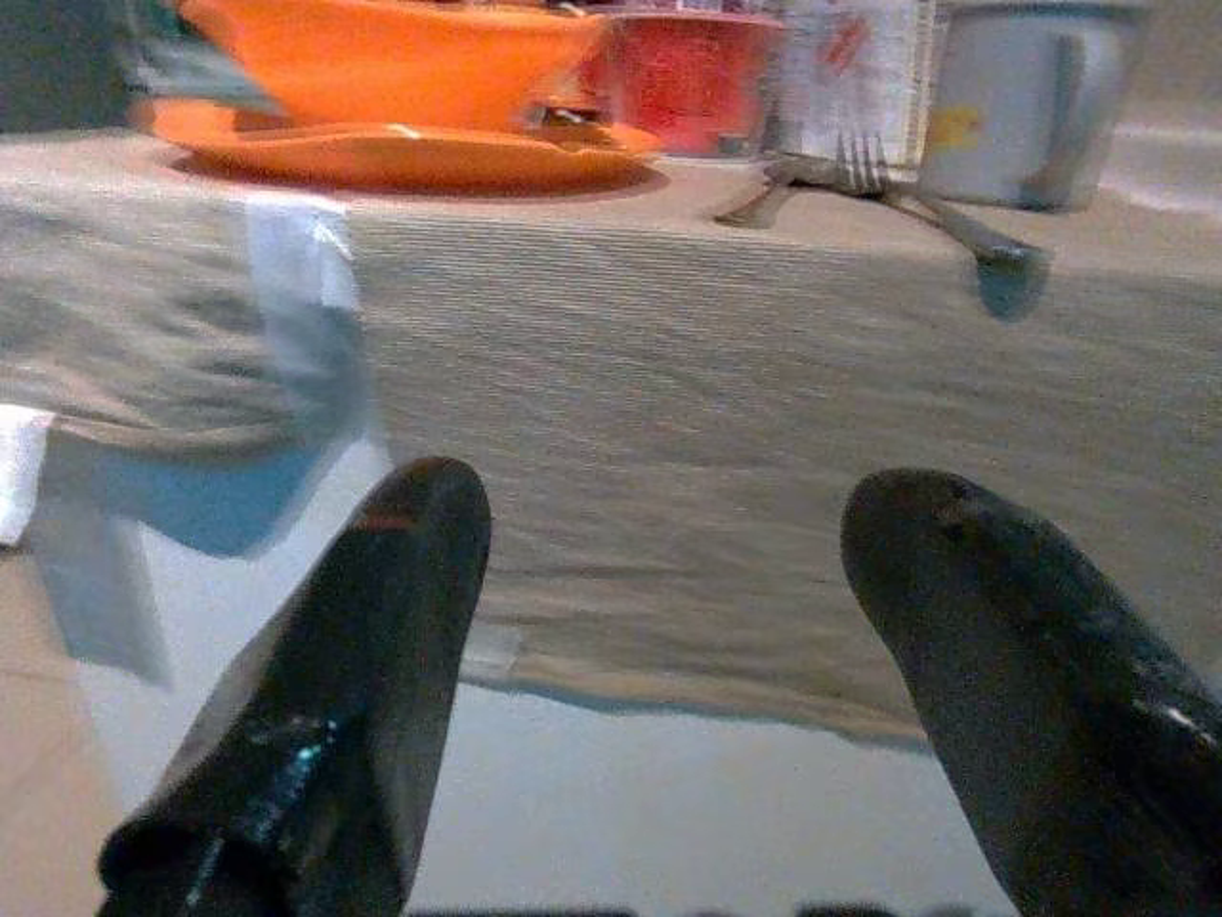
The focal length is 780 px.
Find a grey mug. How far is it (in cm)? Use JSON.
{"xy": [1030, 100], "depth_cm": 32.7}
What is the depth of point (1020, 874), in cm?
6.9
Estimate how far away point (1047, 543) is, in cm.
7.4
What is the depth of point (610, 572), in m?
0.307
